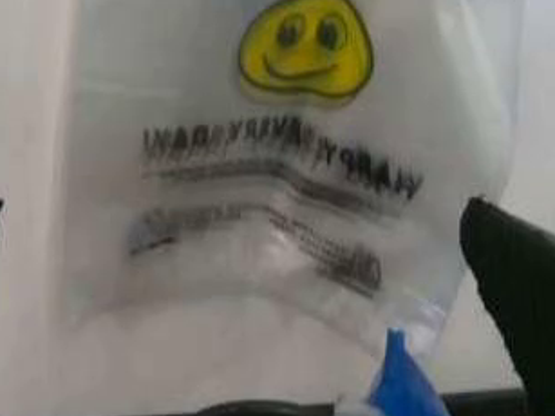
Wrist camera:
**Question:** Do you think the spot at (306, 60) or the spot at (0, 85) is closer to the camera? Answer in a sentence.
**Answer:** The closer one is the spot at (0, 85).

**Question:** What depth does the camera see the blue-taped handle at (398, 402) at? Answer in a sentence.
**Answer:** The camera is 36.2 cm from the blue-taped handle at (398, 402).

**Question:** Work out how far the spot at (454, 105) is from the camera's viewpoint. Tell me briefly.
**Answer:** Approximately 41.7 cm.

